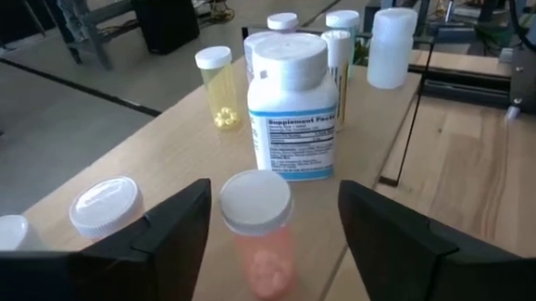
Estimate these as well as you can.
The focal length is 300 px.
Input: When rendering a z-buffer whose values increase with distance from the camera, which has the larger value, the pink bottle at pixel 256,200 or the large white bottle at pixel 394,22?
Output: the large white bottle
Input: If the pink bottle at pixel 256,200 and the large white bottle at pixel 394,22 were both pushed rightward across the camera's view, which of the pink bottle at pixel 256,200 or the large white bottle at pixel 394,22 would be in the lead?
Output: the large white bottle
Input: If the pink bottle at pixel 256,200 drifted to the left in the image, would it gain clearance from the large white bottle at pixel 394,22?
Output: yes
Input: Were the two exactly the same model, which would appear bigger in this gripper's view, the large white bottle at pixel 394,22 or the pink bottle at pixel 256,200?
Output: the pink bottle
